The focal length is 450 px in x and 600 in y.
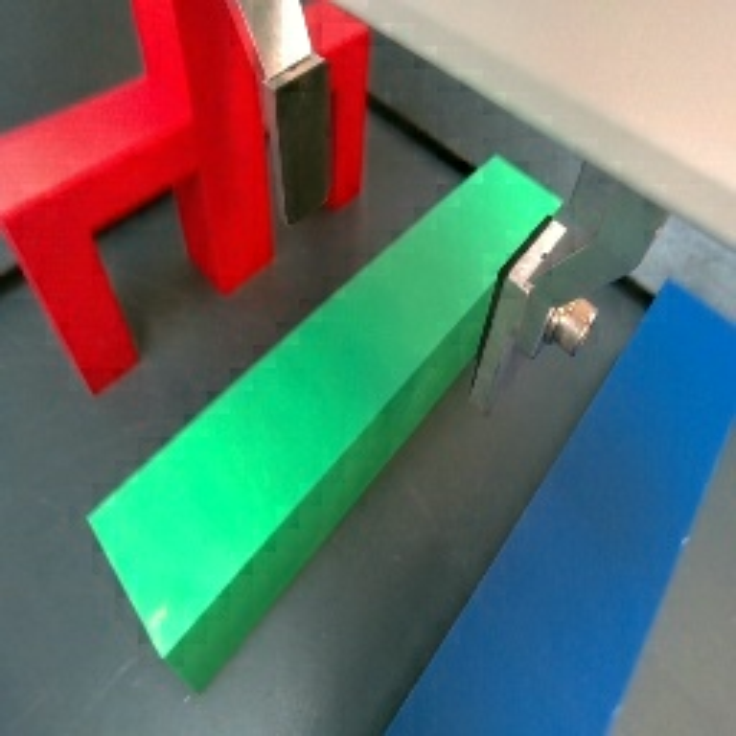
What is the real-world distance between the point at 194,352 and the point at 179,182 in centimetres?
5.3

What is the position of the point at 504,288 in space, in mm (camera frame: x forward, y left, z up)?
(112, -36, 15)

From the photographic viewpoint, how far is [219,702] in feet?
0.434

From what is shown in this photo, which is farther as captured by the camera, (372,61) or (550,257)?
(372,61)

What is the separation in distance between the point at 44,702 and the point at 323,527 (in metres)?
0.088

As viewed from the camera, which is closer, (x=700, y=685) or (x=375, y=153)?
(x=700, y=685)

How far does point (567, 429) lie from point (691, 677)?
0.073 meters

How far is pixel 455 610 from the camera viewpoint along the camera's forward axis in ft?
0.489

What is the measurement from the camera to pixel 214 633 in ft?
0.397

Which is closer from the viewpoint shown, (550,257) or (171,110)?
(550,257)

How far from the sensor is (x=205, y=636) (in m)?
0.117

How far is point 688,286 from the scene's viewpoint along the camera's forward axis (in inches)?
8.34

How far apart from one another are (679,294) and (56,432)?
0.245 meters

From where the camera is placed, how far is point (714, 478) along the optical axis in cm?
18.0

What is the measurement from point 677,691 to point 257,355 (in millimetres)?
174

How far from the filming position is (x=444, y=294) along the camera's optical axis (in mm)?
167

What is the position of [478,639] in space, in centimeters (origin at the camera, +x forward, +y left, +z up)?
(11.0, -2.9, -5.0)

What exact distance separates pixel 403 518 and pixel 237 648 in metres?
0.064

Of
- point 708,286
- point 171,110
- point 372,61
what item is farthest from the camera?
point 372,61

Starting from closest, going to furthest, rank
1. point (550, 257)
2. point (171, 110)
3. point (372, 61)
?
point (550, 257), point (171, 110), point (372, 61)

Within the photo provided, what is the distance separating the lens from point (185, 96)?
155 mm

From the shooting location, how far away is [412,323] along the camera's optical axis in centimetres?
15.9

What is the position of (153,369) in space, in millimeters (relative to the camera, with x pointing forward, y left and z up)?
(187, 86, 1)
